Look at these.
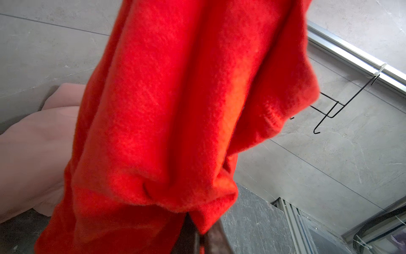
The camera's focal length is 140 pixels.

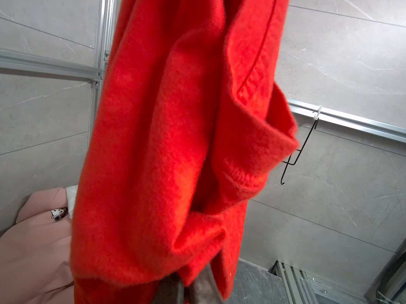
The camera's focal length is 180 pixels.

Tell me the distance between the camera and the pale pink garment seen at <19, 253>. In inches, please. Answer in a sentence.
The camera is 13.2 in from the pale pink garment seen at <19, 253>.
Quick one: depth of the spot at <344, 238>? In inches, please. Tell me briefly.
Maybe 22.9 in.
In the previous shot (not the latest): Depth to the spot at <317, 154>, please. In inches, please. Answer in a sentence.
That's 18.8 in.
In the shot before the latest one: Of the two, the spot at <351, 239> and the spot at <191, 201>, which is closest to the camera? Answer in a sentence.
The spot at <191, 201> is in front.
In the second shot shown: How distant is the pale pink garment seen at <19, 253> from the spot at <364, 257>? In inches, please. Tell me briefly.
roughly 35.6 in
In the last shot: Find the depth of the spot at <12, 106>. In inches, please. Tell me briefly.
14.1 in or so.
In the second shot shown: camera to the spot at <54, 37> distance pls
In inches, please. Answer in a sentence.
I'd estimate 15.7 in.
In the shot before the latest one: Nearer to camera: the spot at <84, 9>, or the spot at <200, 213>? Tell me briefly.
The spot at <200, 213>, I think.
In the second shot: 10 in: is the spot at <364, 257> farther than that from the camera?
Yes.
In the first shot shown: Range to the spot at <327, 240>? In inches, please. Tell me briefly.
19.4 in or so.
